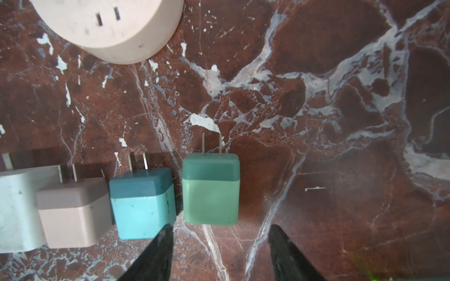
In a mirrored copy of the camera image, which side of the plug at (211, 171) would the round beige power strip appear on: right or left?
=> right
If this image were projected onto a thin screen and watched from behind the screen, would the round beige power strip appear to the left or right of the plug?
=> right
